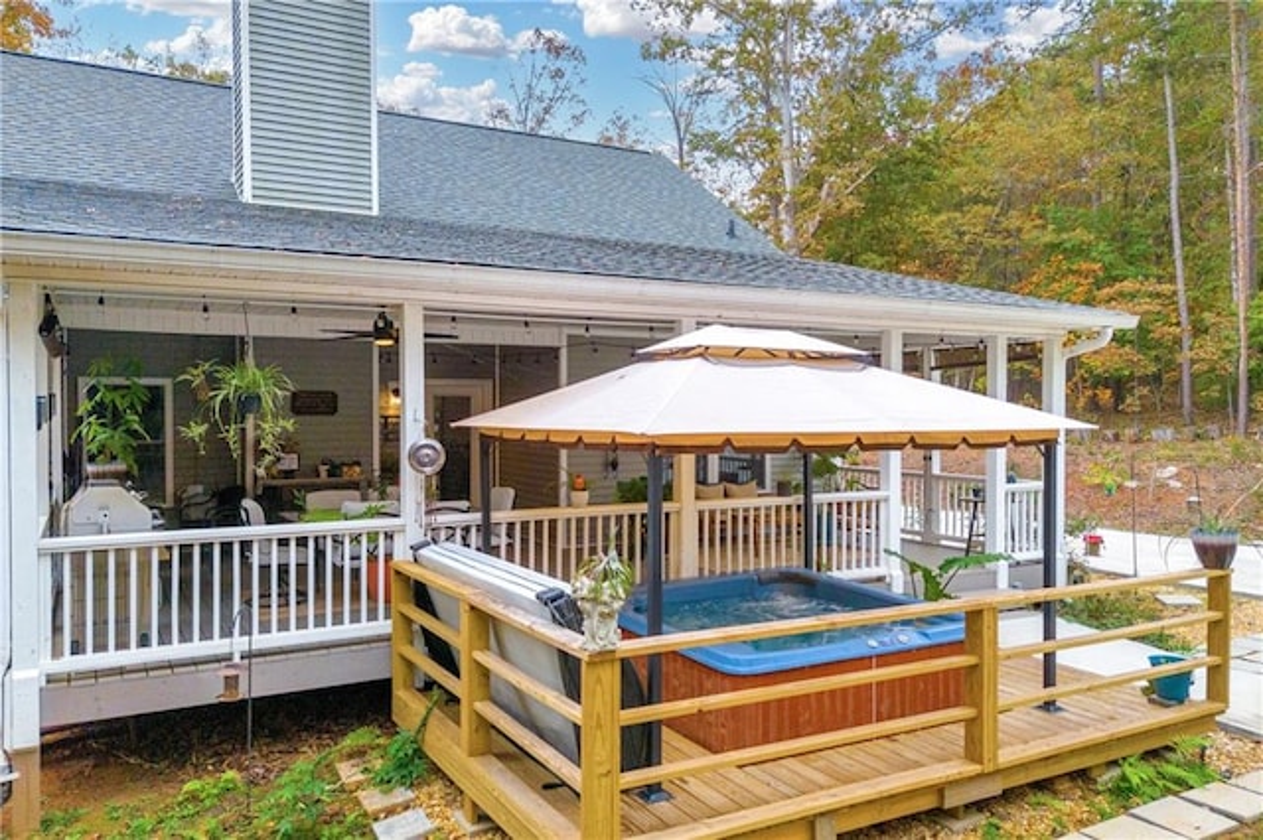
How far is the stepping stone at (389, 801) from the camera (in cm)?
465.0
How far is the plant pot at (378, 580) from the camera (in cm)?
639.5
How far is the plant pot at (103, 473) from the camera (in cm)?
642.4
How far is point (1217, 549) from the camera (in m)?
6.17
